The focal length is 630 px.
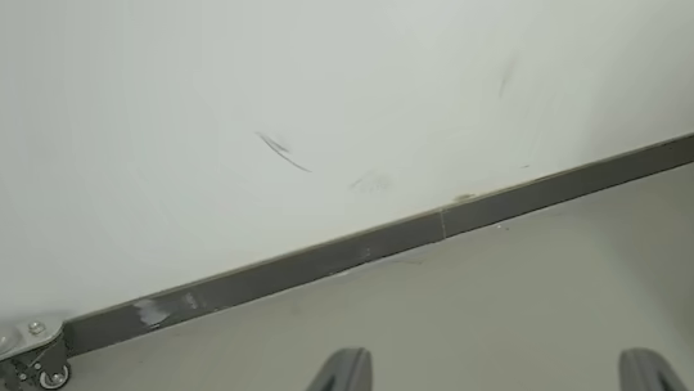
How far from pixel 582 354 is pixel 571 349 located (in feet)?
0.05

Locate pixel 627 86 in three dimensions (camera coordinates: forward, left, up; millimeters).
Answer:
(772, -351, 143)

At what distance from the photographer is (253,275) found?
0.81 meters

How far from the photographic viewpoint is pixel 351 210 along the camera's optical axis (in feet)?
2.61

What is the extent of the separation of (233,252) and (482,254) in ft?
0.97

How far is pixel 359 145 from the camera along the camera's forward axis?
0.75 metres

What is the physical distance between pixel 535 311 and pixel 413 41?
0.32 meters

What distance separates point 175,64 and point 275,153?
0.13 metres

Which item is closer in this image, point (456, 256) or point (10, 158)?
point (10, 158)

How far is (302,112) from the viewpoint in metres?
0.72

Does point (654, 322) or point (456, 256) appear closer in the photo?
point (654, 322)

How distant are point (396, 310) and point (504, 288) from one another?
0.13 meters

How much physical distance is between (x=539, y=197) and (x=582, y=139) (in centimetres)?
9.5

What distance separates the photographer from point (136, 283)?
0.79 metres

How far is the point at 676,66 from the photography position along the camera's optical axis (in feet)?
2.52

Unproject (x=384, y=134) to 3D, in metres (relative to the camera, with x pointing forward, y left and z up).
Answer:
(0.748, -0.044, 0.069)

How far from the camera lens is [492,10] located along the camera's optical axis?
2.272ft

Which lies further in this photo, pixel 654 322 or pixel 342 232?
pixel 342 232

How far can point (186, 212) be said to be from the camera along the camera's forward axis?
75.6cm

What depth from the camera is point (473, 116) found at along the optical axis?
758 millimetres

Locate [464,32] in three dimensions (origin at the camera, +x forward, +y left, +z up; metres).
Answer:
(0.700, -0.126, 0.175)

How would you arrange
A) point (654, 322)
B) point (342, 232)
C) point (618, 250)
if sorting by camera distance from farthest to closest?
point (342, 232) → point (618, 250) → point (654, 322)

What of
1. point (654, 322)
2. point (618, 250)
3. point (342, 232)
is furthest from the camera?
point (342, 232)
